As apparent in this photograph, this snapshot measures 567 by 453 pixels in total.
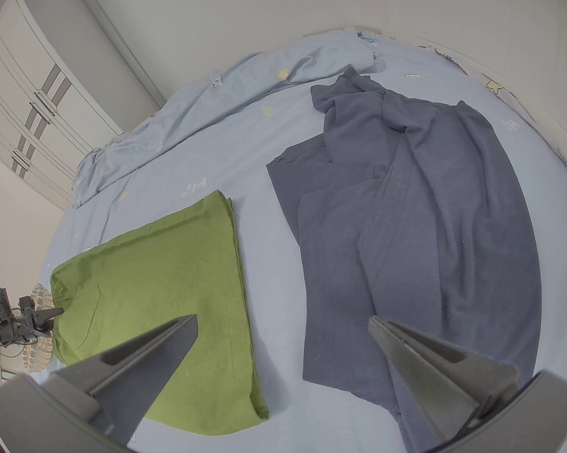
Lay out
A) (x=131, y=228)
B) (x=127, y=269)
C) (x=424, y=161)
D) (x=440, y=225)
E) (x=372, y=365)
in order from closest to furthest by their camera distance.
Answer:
1. (x=372, y=365)
2. (x=440, y=225)
3. (x=424, y=161)
4. (x=127, y=269)
5. (x=131, y=228)

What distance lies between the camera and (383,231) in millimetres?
166

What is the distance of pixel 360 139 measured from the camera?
0.229m

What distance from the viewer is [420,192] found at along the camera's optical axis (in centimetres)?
17.5

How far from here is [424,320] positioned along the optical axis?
11.7 cm

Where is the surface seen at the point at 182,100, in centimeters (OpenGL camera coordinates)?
(-33.0, 41.5, -50.3)

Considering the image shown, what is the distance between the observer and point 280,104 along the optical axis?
0.380 meters

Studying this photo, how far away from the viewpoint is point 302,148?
27.0cm

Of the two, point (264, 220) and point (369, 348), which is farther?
point (264, 220)

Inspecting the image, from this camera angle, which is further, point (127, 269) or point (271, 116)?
point (271, 116)

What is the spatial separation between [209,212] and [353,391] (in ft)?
0.825

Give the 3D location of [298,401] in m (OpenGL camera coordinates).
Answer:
(0.014, -0.148, -0.124)

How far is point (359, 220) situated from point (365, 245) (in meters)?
0.028

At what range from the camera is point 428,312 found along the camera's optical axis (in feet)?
0.391

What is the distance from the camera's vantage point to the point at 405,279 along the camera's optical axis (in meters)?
0.139

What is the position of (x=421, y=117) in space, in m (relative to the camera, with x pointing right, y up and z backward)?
(0.204, 0.160, -0.216)

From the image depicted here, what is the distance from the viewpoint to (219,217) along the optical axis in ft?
0.802

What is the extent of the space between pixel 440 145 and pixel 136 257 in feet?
1.519

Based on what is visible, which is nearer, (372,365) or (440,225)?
(372,365)

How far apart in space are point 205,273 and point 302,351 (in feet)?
0.443

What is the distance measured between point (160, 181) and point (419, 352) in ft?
1.587

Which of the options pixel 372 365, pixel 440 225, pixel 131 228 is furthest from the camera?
pixel 131 228

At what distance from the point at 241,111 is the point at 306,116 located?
19.9cm
